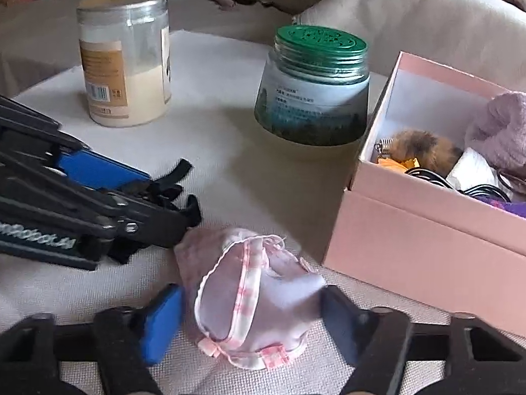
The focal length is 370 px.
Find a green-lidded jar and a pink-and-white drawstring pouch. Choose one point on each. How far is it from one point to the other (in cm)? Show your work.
Green-lidded jar: at (313, 91), depth ≈ 23.2 cm
Pink-and-white drawstring pouch: at (256, 307), depth ≈ 13.0 cm
Difference across the image ≈ 11.6 cm
Depth difference = 23.2 − 13.0 = 10.2 cm
Total distance = √(difference across the image² + depth difference²) = √(11.6² + 10.2²) = 15.4 cm
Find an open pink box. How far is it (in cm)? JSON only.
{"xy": [446, 246], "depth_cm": 15.1}
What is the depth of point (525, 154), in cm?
21.8
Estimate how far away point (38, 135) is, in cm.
16.5
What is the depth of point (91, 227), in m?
0.128
